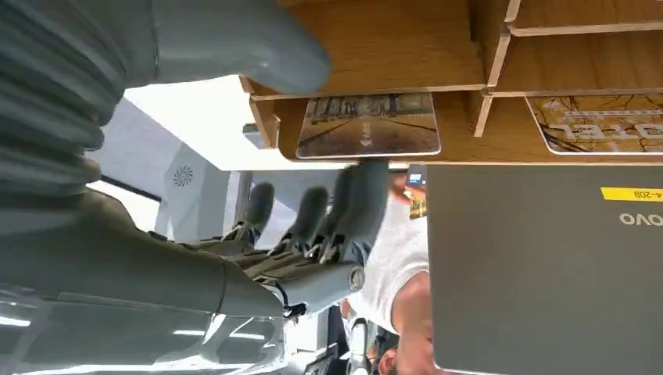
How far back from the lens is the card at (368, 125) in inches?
5.6
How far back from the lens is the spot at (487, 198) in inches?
11.4
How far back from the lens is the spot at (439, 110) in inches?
6.7
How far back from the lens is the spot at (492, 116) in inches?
6.4
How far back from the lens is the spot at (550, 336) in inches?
8.9
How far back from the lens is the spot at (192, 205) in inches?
52.2
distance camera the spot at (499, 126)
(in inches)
6.3
